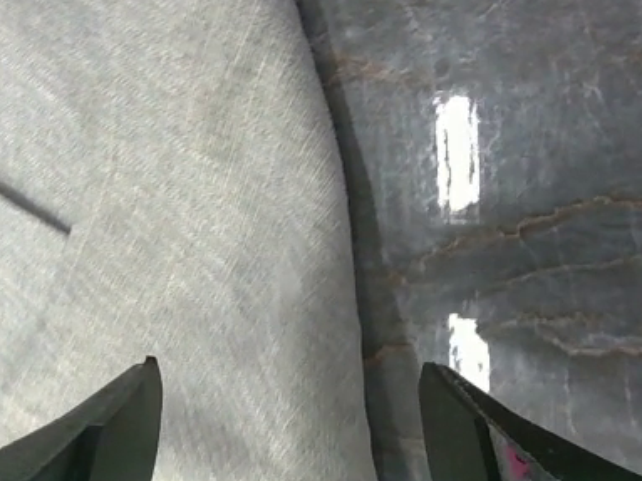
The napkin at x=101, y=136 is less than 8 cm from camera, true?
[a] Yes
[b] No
b

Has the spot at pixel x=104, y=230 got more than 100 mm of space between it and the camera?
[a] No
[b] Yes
b

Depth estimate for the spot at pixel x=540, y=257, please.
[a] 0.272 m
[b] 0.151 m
b

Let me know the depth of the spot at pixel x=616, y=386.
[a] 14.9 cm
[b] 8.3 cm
a

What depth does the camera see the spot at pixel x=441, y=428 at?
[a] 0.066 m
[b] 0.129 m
b

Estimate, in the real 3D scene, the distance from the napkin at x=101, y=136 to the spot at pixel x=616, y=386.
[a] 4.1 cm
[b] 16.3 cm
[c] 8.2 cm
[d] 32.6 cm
b

